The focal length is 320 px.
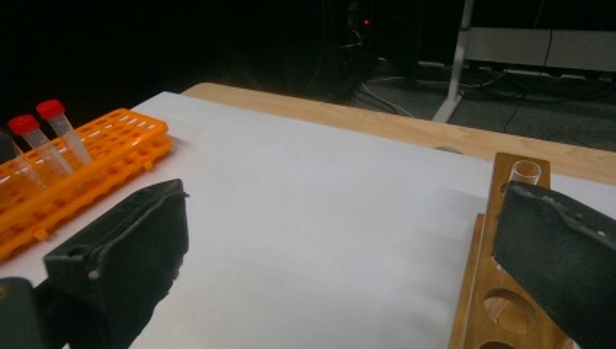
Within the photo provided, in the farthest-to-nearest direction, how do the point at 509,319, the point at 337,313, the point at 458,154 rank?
the point at 458,154 → the point at 337,313 → the point at 509,319

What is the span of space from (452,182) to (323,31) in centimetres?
127.9

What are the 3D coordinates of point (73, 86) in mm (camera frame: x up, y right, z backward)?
(268, -707, -947)

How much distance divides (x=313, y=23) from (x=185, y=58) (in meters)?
0.59

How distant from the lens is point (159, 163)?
1.450ft

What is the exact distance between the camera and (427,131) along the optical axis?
1.514 feet

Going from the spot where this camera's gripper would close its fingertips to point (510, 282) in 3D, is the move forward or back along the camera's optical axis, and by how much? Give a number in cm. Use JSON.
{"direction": "forward", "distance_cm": 5.0}

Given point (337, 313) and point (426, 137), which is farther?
point (426, 137)

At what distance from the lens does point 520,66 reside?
69.60 inches

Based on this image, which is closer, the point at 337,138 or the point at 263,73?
the point at 337,138

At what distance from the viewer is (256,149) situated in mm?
443

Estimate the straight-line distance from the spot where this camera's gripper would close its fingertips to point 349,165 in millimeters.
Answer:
284

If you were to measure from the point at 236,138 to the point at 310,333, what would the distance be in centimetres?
30.8

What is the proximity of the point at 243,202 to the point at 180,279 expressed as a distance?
0.11 m

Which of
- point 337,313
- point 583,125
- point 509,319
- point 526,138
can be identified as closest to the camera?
point 509,319

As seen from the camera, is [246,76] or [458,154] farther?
[246,76]

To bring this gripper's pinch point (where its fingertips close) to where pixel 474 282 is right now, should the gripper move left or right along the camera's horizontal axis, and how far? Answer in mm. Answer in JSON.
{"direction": "right", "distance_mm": 82}

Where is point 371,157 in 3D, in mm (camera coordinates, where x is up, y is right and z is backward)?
(22, 81, -397)

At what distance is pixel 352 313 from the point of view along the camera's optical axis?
24.8 cm

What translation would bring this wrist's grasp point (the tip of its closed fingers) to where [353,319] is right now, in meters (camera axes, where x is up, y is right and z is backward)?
(-0.104, 0.027, -0.132)

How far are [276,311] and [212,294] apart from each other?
6.1 centimetres

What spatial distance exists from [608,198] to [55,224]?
1.932ft

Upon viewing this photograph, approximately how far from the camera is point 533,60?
1.38 meters

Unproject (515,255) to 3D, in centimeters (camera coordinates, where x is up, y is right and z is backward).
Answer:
(-2.1, 5.4, -8.2)

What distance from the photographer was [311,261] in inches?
11.41

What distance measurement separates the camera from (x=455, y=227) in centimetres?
30.0

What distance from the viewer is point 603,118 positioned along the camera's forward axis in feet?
4.66
